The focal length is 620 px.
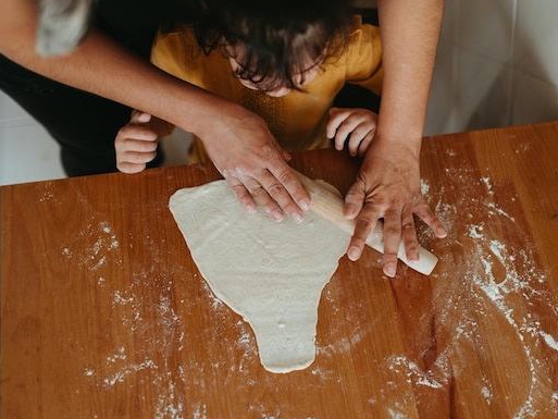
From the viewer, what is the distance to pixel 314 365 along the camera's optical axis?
791 millimetres

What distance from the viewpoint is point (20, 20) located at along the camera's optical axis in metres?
0.77

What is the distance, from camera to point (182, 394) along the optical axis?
2.56 feet

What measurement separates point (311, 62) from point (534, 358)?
47 cm

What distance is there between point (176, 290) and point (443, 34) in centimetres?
91

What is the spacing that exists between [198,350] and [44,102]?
57 centimetres

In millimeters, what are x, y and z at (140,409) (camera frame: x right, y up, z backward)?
(-169, -246, -773)

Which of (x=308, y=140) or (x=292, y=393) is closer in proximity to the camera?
(x=292, y=393)

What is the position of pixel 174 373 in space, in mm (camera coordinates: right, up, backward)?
(-131, -206, -790)

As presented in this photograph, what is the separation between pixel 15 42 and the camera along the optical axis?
0.81m

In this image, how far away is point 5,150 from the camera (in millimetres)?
1762

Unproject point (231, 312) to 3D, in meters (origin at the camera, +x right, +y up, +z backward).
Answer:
(-0.06, -0.14, -0.83)

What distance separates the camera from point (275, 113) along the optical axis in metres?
1.09

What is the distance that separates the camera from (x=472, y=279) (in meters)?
0.84

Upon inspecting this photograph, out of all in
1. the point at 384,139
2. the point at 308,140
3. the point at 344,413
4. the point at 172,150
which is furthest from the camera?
the point at 172,150

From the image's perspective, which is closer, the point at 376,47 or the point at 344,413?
the point at 344,413

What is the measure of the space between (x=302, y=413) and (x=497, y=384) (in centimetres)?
25

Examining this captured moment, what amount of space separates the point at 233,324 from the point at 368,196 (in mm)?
270

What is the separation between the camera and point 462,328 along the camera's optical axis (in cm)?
81

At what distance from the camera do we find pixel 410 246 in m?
0.84

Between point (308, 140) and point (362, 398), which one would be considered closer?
point (362, 398)

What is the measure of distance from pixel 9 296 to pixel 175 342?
0.78 ft

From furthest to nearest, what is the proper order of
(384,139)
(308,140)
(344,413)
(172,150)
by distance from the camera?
(172,150) > (308,140) > (384,139) > (344,413)
